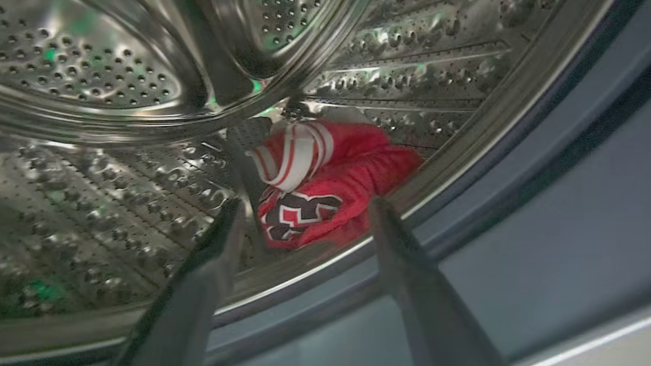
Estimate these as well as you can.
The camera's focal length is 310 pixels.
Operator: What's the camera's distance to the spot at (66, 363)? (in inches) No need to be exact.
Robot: 6 inches
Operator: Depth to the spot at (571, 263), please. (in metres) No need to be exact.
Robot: 0.13 metres
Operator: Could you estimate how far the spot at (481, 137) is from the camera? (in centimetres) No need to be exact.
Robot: 18 centimetres
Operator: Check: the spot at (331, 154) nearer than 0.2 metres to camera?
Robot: No
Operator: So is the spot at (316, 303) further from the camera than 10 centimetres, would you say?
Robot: Yes
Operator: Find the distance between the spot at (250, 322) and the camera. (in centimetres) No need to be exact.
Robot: 20 centimetres
